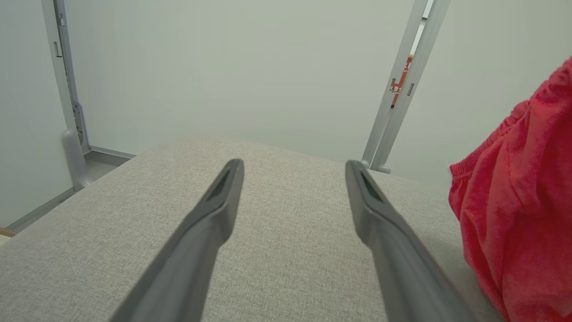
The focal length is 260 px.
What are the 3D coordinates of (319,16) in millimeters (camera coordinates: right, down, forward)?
(89, -378, 649)

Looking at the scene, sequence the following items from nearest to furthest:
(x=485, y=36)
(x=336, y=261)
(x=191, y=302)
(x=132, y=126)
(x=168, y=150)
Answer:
1. (x=191, y=302)
2. (x=336, y=261)
3. (x=168, y=150)
4. (x=485, y=36)
5. (x=132, y=126)

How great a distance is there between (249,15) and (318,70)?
239 mm

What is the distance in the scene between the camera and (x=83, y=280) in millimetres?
214

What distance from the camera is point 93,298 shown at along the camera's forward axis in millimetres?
203

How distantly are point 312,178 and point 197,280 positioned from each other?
34.4 centimetres

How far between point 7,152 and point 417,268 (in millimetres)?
778

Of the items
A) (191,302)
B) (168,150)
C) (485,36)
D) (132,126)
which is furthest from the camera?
(132,126)

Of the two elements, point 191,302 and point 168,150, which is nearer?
point 191,302

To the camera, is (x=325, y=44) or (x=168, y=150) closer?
(x=168, y=150)

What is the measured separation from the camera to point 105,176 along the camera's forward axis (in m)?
0.366

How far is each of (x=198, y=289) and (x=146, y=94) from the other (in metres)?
0.893

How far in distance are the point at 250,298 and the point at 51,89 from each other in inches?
27.38

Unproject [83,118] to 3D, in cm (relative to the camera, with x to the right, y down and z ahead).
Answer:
(-71.9, -15.1, 87.8)

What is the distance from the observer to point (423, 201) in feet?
1.309

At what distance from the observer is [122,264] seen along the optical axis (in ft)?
0.763

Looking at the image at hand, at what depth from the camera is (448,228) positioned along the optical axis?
34.2 cm

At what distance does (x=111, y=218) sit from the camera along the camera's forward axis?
27.9cm

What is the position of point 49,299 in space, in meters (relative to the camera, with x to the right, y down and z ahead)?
(-0.192, 0.113, 0.197)

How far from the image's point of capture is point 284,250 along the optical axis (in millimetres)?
269

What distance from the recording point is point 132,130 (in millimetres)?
875

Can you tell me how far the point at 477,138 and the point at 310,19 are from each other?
0.587 metres

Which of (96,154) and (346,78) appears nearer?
(346,78)
